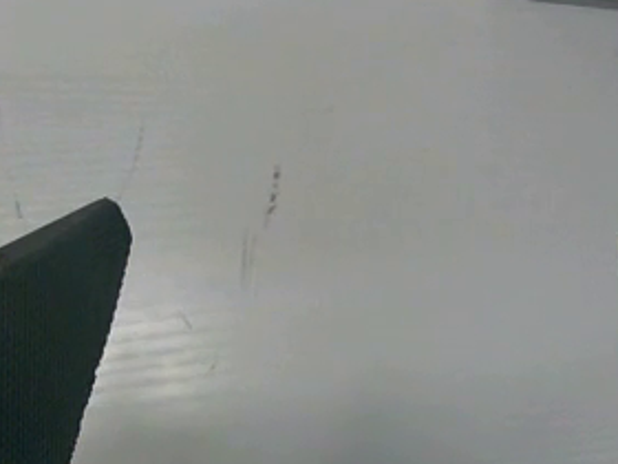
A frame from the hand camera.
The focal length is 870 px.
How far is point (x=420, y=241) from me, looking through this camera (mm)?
~338 millimeters.

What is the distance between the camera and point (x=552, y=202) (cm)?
~35.1 centimeters.

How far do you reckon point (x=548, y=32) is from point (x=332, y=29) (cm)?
~9.8 centimeters.

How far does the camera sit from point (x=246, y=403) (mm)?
~315 millimeters.

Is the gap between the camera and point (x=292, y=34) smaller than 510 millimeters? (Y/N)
Y.

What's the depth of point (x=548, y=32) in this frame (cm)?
~36.7 centimeters.

